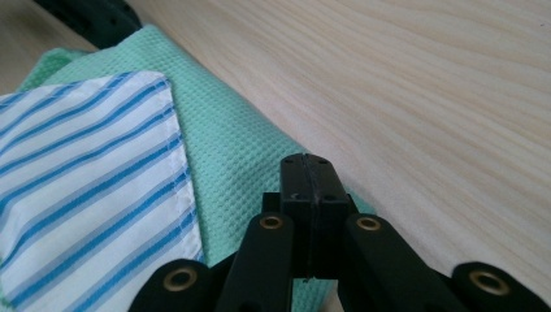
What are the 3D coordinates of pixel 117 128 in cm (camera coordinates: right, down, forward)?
(-7.2, -1.3, 12.8)

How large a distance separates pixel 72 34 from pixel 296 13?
0.478 feet

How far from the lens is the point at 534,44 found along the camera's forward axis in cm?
14.4

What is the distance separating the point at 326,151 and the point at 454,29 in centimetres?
10.3

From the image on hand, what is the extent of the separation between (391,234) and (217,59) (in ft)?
0.442

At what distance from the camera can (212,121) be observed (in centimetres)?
10.7

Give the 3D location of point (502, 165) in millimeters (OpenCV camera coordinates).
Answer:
(97, 4, 119)

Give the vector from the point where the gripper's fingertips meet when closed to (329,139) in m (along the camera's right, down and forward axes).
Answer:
(0.017, -0.014, 0.020)

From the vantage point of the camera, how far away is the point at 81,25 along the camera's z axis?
14.3 centimetres

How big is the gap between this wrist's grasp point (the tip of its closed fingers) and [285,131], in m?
0.030

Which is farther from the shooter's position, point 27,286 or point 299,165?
point 27,286

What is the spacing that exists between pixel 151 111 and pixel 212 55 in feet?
0.193

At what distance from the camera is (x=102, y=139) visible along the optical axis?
0.412 feet

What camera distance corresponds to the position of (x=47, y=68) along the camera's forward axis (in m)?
0.160

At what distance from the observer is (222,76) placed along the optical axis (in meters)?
0.155

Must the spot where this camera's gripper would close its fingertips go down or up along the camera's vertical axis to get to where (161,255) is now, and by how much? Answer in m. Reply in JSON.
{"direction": "down", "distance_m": 0.027}

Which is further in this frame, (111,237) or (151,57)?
(151,57)

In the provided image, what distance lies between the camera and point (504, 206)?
112 millimetres

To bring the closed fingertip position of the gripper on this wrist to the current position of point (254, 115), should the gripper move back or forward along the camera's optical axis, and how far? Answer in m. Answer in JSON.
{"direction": "forward", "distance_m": 0.023}

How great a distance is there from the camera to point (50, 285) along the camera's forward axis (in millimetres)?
113

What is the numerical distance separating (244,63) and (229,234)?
0.103 metres

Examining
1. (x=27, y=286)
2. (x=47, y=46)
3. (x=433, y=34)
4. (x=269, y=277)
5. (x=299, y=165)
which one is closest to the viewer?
(x=269, y=277)

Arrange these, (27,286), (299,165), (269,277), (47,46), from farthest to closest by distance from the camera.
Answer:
1. (47,46)
2. (27,286)
3. (299,165)
4. (269,277)

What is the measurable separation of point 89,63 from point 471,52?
0.206 metres

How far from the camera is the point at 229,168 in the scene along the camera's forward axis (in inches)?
3.70

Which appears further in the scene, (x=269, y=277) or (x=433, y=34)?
(x=433, y=34)

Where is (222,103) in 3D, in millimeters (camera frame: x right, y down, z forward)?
(-24, -24, 128)
